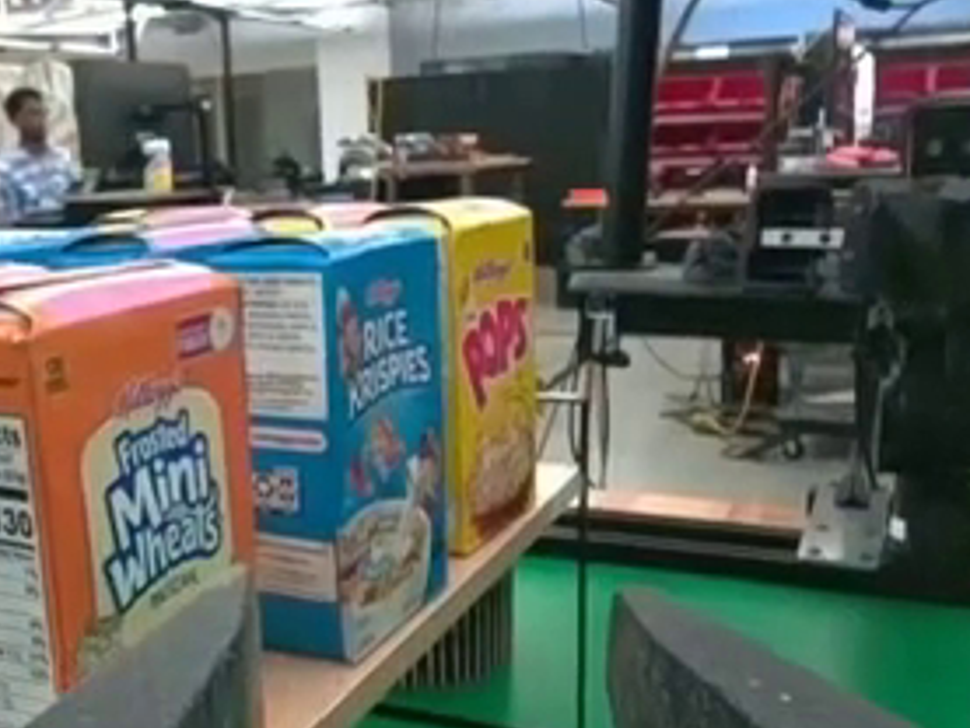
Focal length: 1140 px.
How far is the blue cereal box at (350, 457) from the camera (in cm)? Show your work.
True span ~ 12.3 cm
Opposite edges: (306, 235), (386, 633)
Span in the image = sqrt((386 - 306)**2 + (633 - 235)**2) = 406 px
Distance = focal length * true span / span in the image = 1140 * 12.3 / 406 = 34.5 cm
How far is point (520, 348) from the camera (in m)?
0.448
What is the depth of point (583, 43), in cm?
513.7
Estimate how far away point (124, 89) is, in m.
4.448
